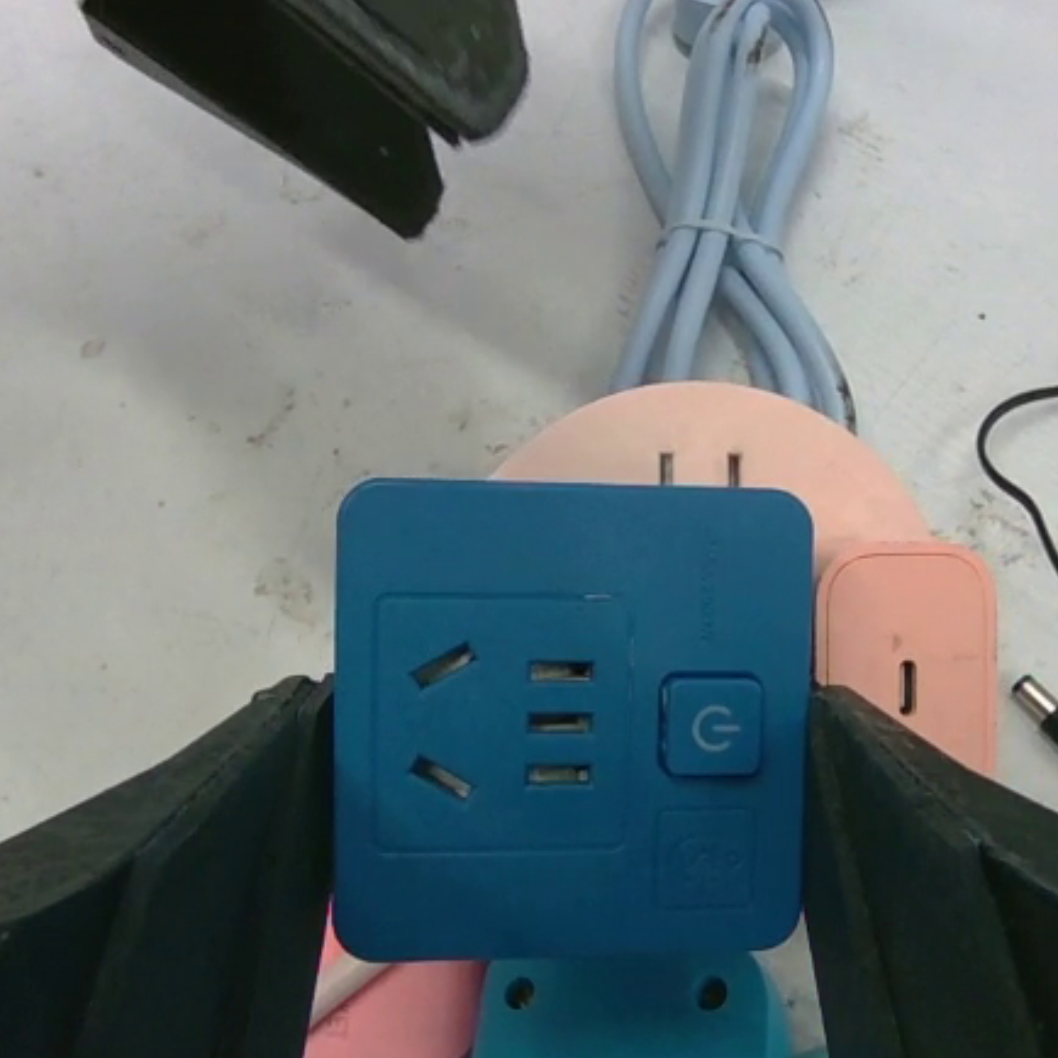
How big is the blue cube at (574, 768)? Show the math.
Physical size ≈ 5.5 cm
Edge pixels: (574, 483), (574, 956)
Size in the image = 956 - 483 = 473 px
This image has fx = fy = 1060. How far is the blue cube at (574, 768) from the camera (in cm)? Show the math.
Depth = focal length · physical size / size in the image = 1060 · 5.5 / 473 = 12.3 cm
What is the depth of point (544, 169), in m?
0.317
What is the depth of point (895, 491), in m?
0.189
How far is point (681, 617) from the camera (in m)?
0.128
